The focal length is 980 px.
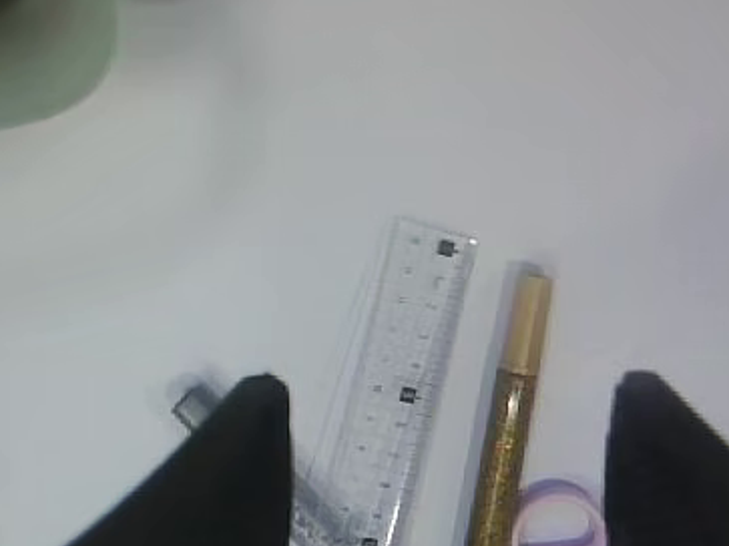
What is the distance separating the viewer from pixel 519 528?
343 mm

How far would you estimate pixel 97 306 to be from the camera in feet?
1.088

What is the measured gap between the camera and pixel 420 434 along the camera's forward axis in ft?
1.112

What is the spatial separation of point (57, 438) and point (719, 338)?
22.4 cm

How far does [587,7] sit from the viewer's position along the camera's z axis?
1.040 ft

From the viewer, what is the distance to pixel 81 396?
336 millimetres

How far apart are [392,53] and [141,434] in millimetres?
150

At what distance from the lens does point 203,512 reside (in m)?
0.089

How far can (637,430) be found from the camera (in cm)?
10.2

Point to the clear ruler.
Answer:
[386, 444]

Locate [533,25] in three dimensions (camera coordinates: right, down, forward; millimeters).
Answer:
(56, -82, 318)

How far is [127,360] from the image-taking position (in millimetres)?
335

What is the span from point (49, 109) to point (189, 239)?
0.245ft

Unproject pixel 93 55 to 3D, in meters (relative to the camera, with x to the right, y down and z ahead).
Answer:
(-0.073, -0.059, 0.269)

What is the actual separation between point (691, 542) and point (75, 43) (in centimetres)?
23.3
